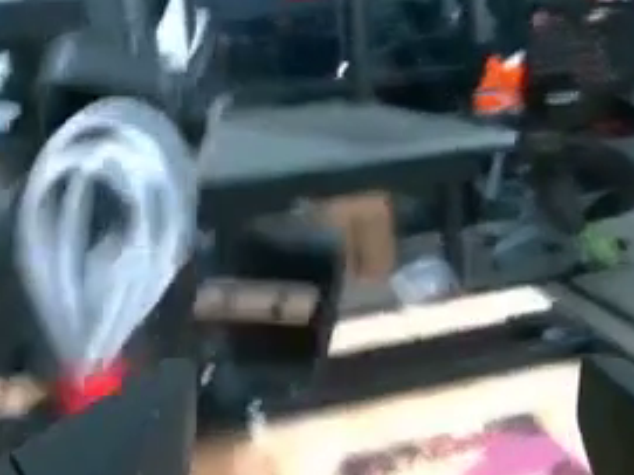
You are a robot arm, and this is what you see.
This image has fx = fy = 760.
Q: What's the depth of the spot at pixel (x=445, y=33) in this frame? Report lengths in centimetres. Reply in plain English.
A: The spot at pixel (x=445, y=33) is at a depth of 362.9 cm.
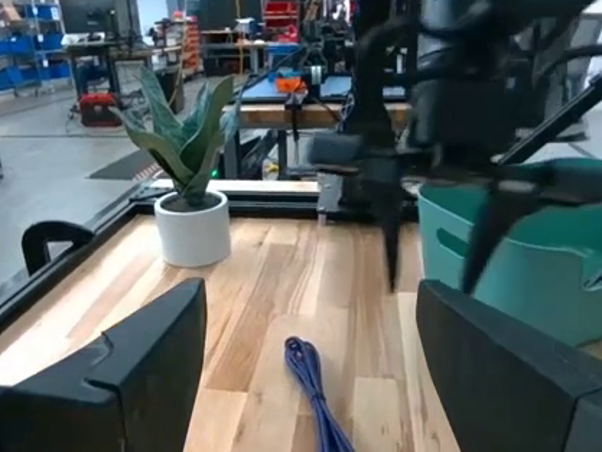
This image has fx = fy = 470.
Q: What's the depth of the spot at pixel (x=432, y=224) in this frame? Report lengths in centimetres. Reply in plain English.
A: The spot at pixel (x=432, y=224) is at a depth of 46.0 cm.
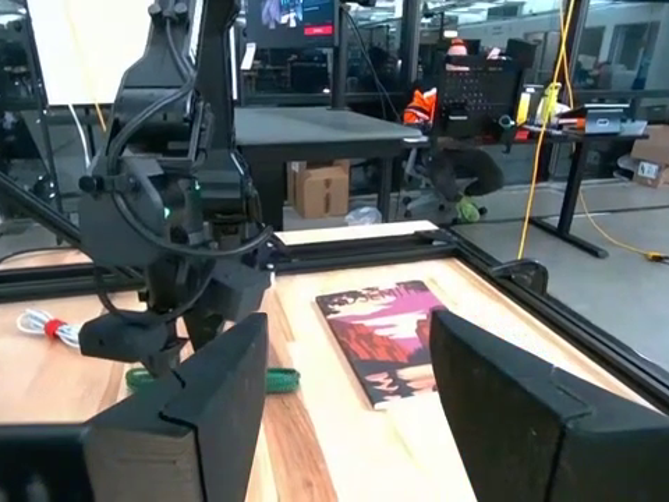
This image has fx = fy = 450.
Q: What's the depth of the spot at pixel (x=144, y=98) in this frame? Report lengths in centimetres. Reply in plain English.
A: The spot at pixel (x=144, y=98) is at a depth of 30.9 cm.
